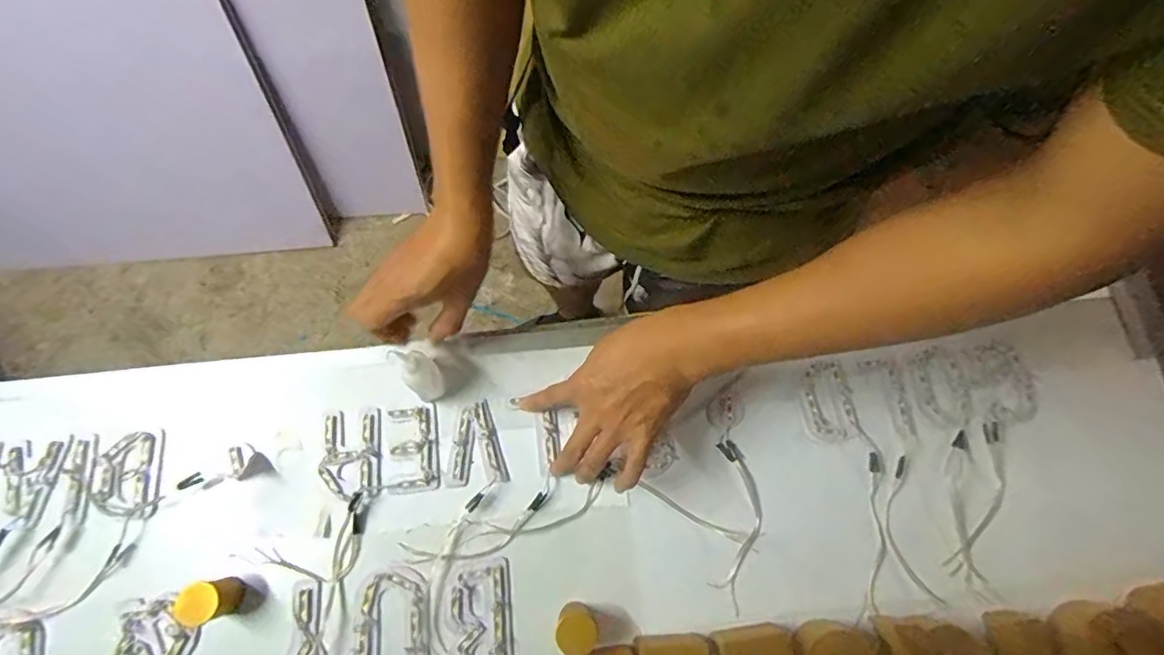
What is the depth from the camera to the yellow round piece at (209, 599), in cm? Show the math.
Edges: (171, 615), (247, 585)
True size across the line of sight ≈ 6.8 cm
Size in pixels = √((247 - 171)² + (615 - 585)²) = 82 px
Focal length ≈ 550 px
Depth = focal length · true size / size in pixels = 550 · 6.8 / 82 = 45.6 cm
